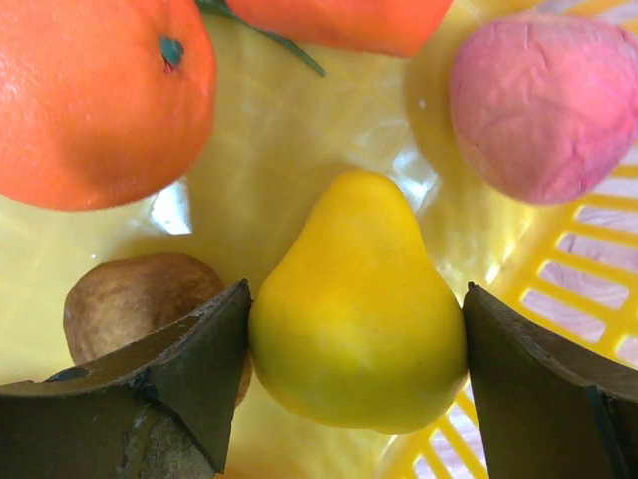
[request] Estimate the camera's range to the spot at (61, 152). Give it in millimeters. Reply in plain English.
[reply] The distance from the camera to the spot at (61, 152) is 101 mm.
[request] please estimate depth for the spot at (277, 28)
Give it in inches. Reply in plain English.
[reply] The depth of the spot at (277, 28) is 5.1 in.
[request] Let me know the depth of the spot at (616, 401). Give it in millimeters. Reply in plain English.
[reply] From where the picture was taken, the spot at (616, 401) is about 57 mm away.
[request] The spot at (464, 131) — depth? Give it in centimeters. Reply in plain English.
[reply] The spot at (464, 131) lies at roughly 14.7 cm from the camera.
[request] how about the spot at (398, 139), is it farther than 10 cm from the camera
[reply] yes
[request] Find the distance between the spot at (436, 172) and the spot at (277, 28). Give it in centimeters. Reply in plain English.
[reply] Taking depth into account, the spot at (436, 172) and the spot at (277, 28) are 8.7 cm apart.
